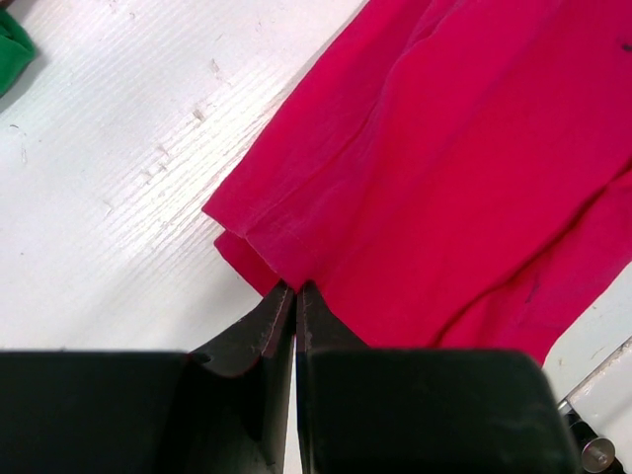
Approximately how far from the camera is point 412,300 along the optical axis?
10.46 inches

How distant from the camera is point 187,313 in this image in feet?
0.81

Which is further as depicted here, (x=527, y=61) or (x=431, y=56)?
(x=527, y=61)

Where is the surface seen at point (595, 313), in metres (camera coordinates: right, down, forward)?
(0.212, 0.053, 0.285)

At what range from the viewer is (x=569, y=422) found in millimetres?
296

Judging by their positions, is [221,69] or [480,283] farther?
[480,283]

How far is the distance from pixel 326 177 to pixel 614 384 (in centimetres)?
28.0

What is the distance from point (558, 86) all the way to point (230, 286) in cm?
25.3

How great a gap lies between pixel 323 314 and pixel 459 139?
195mm

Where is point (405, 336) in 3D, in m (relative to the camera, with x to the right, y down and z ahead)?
(0.066, 0.065, 0.270)

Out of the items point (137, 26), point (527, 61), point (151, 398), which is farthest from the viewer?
point (527, 61)

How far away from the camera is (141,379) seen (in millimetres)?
32

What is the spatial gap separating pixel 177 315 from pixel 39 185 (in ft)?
0.36

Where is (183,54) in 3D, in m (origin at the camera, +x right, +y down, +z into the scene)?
(-0.075, -0.109, 0.223)

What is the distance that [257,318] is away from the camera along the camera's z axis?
101mm

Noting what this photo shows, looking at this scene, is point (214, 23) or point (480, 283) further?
point (480, 283)

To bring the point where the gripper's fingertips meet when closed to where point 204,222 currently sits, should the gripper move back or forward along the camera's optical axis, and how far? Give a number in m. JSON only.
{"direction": "forward", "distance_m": 0.090}

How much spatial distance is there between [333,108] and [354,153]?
0.03 m

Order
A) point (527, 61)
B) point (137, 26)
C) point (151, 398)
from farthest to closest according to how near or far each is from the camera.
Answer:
point (527, 61) > point (137, 26) > point (151, 398)

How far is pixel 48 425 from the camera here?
3.0cm

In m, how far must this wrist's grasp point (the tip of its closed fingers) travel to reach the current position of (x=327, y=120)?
0.12

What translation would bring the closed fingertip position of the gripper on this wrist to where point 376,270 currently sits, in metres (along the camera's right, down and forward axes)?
(0.049, 0.001, 0.110)

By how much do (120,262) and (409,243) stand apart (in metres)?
0.18

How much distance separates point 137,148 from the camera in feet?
0.75

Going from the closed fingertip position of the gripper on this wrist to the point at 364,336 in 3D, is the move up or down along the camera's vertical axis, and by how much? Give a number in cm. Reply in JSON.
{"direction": "down", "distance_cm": 4.7}

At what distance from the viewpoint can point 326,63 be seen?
0.23 m

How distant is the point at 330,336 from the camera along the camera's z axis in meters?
0.09
